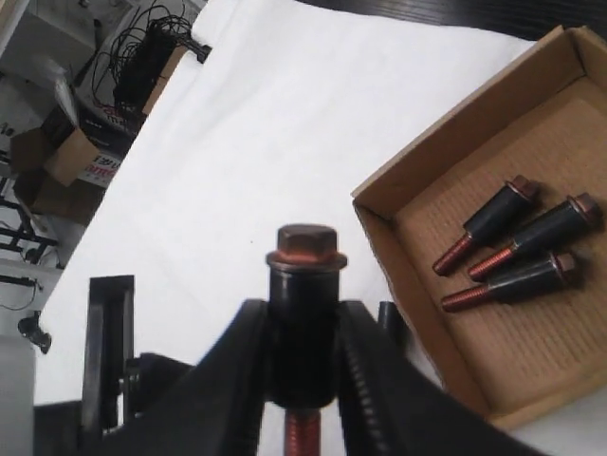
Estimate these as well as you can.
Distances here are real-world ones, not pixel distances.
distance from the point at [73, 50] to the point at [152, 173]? 288.8 centimetres
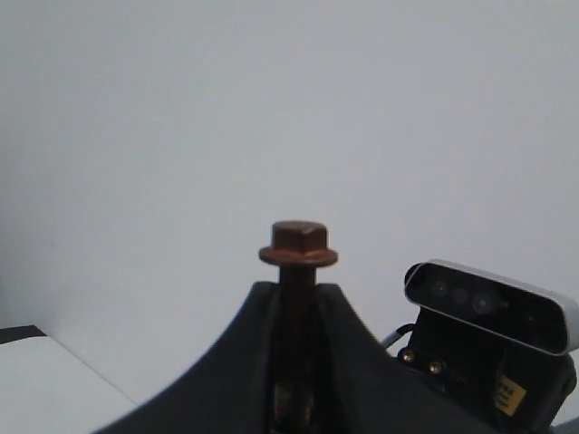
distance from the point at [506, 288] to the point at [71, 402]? 62.1 centimetres
